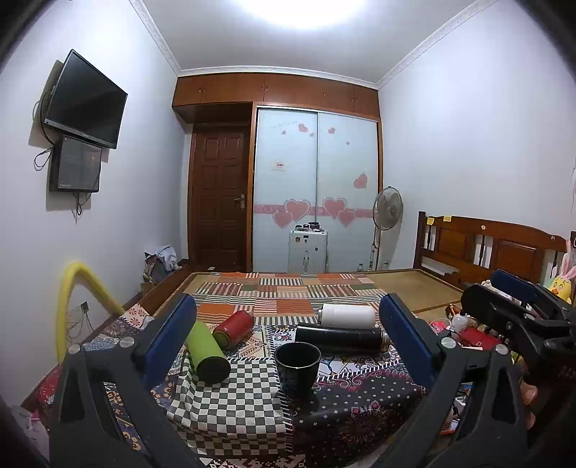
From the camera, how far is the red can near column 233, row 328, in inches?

18.0 in.

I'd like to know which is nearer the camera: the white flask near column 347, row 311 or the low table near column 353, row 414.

The low table.

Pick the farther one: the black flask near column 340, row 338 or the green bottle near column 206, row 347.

The black flask.

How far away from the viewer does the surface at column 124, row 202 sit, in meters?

1.425 m.

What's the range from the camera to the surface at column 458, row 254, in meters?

1.261 m.

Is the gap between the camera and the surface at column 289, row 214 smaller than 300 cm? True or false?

True.

